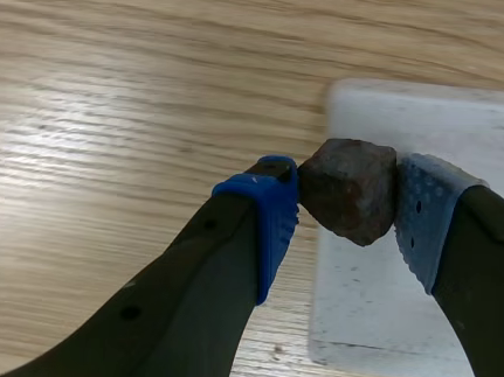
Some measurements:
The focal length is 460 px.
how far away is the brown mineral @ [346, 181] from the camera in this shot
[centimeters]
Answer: 12.3
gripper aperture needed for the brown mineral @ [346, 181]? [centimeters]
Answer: 2.8
